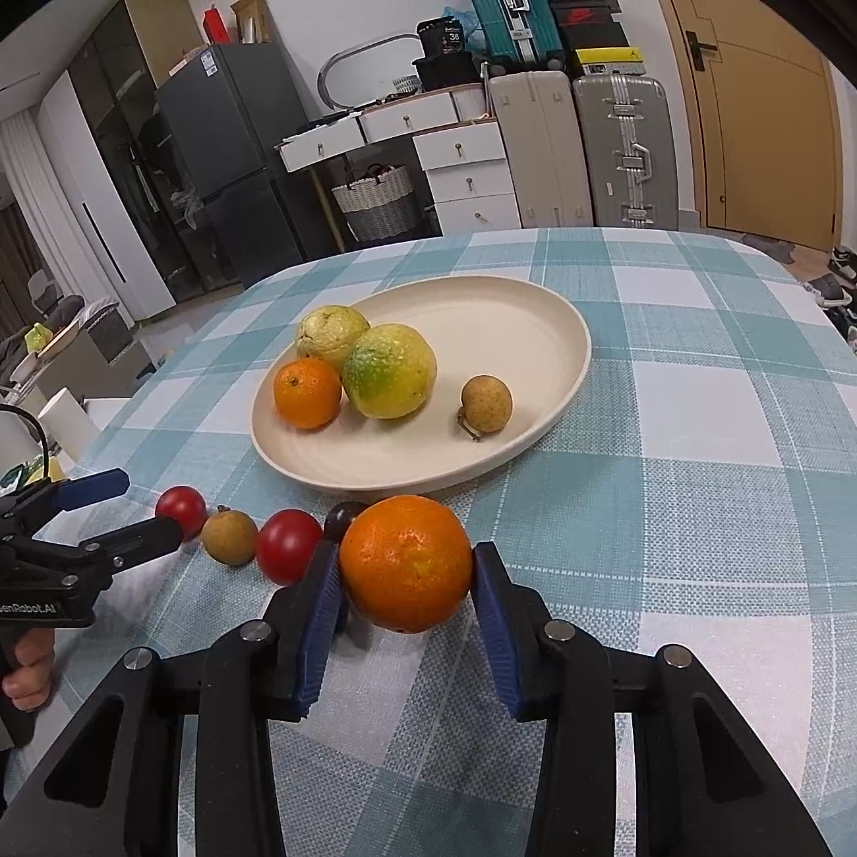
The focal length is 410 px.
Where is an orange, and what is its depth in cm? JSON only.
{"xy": [406, 560], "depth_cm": 11.0}
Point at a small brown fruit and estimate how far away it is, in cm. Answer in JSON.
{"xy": [230, 534], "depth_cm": 17.4}
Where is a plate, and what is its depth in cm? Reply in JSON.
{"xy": [505, 328], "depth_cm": 25.8}
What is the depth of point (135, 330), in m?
2.949
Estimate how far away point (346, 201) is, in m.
1.643
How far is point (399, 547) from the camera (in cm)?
11.1
